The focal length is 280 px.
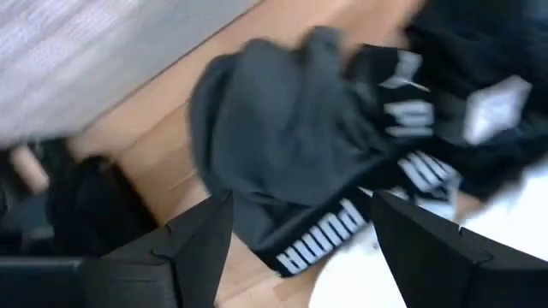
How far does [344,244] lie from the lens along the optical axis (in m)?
0.233

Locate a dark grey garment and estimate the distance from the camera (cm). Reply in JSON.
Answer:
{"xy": [282, 128], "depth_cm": 19.8}

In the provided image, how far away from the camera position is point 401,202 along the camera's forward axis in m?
0.089

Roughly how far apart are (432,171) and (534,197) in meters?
0.089

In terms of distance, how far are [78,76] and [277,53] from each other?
0.138m

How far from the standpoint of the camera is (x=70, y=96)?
0.667 ft

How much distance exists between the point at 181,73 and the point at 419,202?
23.7 cm

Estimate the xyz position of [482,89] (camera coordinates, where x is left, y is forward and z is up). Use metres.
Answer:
(-0.147, 0.195, 0.048)

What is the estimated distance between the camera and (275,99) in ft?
0.644

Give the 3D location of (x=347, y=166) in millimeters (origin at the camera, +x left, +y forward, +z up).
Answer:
(-55, 216, -8)

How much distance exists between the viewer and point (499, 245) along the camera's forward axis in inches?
2.51

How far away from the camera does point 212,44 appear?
0.813 ft

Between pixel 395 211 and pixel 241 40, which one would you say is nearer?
pixel 395 211

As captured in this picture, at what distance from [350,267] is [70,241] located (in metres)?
0.229

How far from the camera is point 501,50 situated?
0.662 feet

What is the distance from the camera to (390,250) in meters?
0.089

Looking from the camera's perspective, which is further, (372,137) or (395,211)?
(372,137)

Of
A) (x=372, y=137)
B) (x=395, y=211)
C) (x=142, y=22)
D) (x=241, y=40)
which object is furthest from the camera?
(x=241, y=40)
